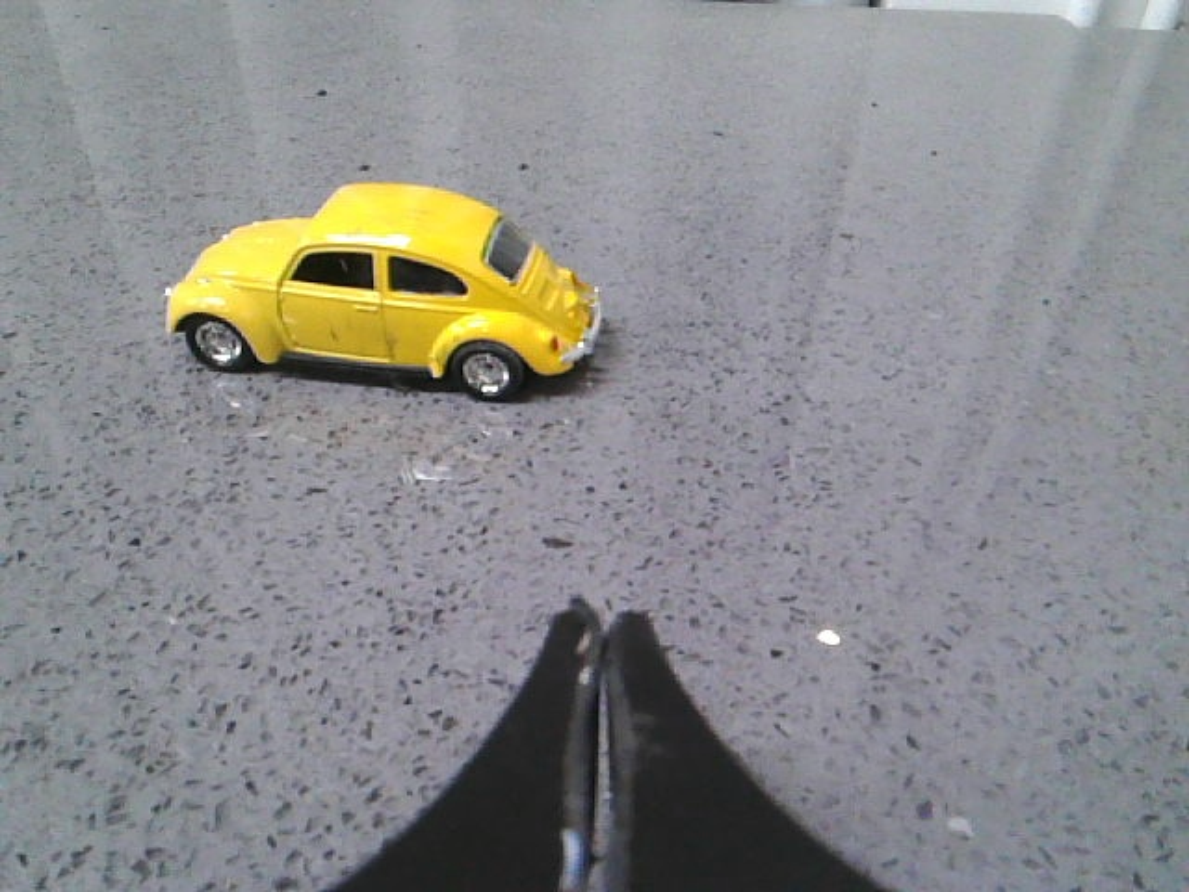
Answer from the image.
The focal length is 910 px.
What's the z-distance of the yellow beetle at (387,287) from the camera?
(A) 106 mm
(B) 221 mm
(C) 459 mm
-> B
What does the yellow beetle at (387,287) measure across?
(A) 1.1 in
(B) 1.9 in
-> B
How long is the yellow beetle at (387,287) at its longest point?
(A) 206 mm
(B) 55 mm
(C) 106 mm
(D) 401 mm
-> C
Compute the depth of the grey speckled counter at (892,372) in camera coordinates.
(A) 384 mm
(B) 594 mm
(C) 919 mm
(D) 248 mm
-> D
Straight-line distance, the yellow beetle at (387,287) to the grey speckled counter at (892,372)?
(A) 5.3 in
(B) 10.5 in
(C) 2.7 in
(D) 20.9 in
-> A
